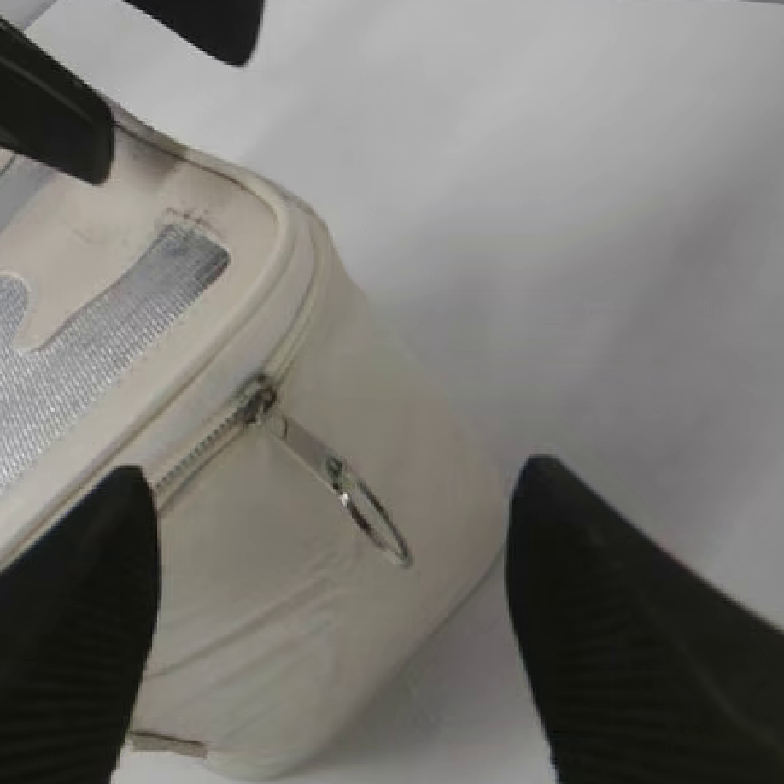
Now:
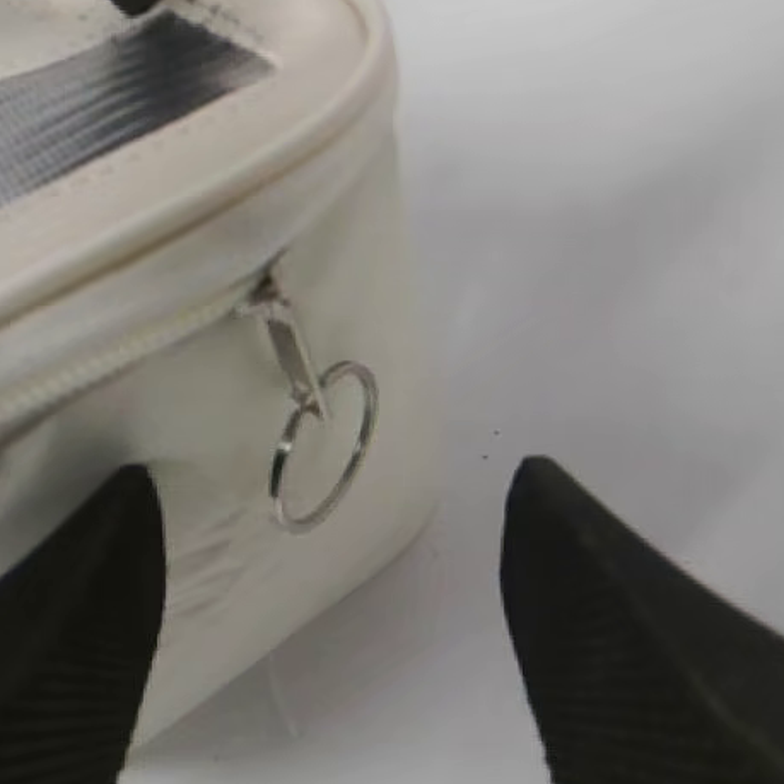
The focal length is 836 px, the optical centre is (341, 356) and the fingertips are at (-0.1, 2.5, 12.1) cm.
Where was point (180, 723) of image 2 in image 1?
[343, 734]
